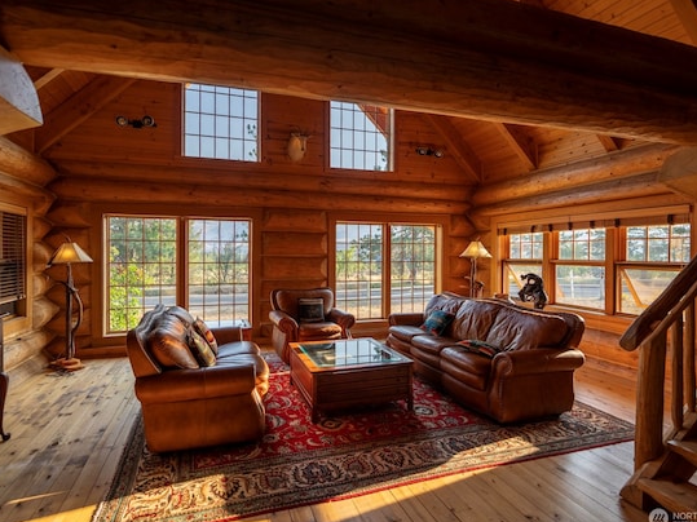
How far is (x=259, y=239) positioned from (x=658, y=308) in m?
4.97

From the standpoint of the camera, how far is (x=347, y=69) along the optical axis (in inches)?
78.0

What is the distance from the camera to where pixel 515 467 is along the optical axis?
2.62m

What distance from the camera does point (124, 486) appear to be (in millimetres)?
2298

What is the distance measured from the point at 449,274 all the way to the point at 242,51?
6188 mm

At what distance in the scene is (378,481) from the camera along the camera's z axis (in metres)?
2.41

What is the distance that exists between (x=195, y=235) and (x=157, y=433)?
3770 millimetres

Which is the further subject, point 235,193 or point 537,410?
point 235,193

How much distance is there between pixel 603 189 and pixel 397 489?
15.5 feet

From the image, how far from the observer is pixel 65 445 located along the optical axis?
2757 millimetres

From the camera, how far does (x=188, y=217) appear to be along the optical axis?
5681 millimetres

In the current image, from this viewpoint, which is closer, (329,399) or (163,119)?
(329,399)

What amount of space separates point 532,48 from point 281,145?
4464mm

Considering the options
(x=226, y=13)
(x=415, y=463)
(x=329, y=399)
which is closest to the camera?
(x=226, y=13)

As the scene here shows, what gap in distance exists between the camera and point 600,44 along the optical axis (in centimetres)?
237

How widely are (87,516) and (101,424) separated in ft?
4.21

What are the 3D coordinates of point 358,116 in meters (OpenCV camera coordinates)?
(0.17, -2.57, 6.77)

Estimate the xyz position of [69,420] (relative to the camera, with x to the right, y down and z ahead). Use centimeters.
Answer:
(-245, 140, 317)

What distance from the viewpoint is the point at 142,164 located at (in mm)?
5394

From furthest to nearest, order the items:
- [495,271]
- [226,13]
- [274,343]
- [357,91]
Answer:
1. [495,271]
2. [274,343]
3. [357,91]
4. [226,13]

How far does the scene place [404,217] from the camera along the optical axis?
6953mm

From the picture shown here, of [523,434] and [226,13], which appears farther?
[523,434]

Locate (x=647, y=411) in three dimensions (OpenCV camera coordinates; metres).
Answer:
(1.80, 0.91, 2.35)
